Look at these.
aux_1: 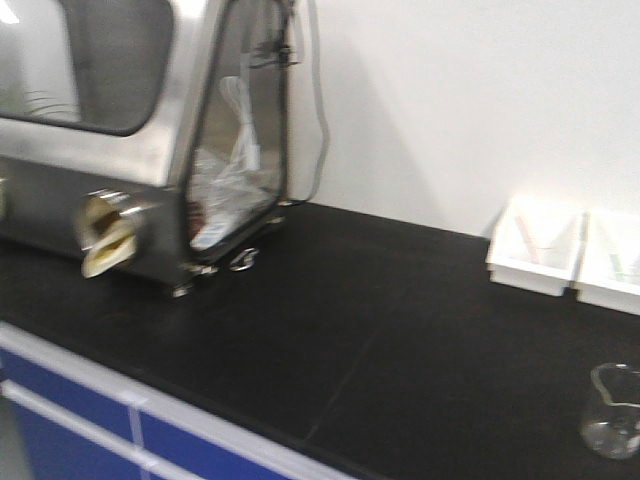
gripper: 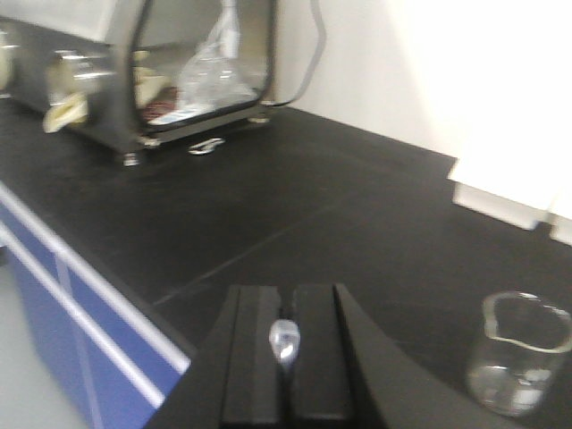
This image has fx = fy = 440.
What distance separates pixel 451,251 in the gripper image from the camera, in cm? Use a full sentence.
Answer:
In camera coordinates, pixel 451,251 in the gripper image has a depth of 66.6cm.
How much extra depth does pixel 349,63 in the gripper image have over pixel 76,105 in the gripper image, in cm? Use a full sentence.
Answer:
The distance from the camera to pixel 349,63 in the gripper image exceeds that to pixel 76,105 in the gripper image by 24.6cm.
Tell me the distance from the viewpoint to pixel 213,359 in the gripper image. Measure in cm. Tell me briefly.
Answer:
The depth of pixel 213,359 in the gripper image is 8.7cm.
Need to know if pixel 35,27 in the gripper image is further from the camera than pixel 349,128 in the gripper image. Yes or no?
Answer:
no
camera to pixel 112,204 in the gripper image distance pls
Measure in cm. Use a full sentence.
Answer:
The estimated depth of pixel 112,204 in the gripper image from the camera is 75.1cm.
